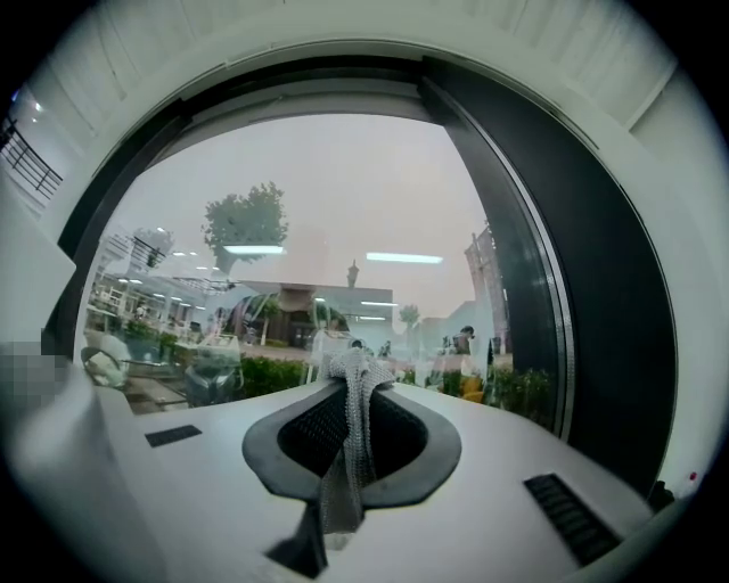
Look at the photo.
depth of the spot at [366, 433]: 0.090m
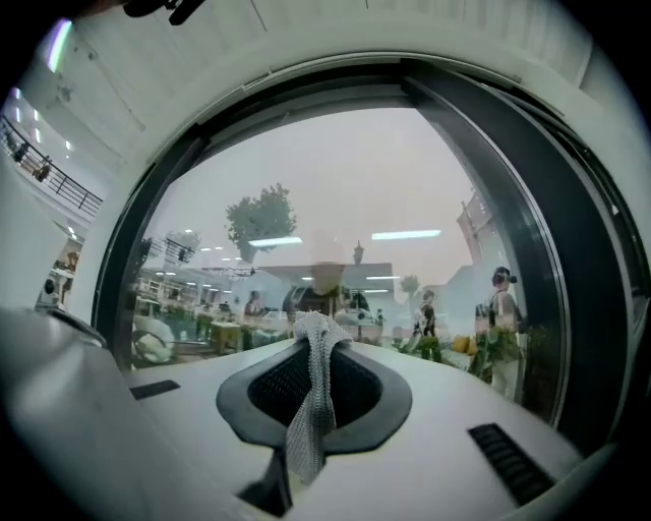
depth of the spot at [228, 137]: 0.954m
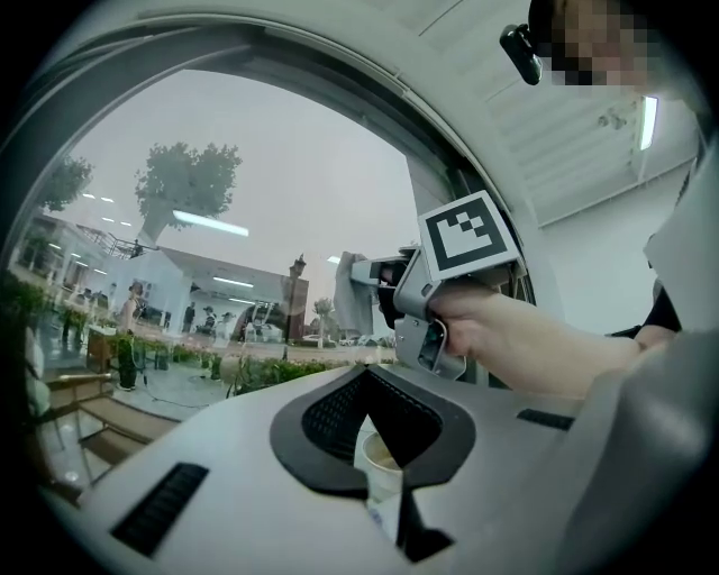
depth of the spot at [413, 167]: 0.951m
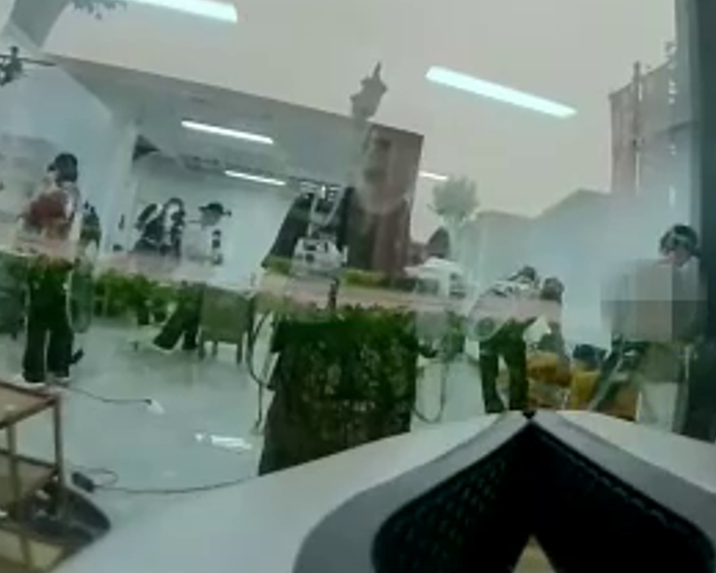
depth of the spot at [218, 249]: 0.612m
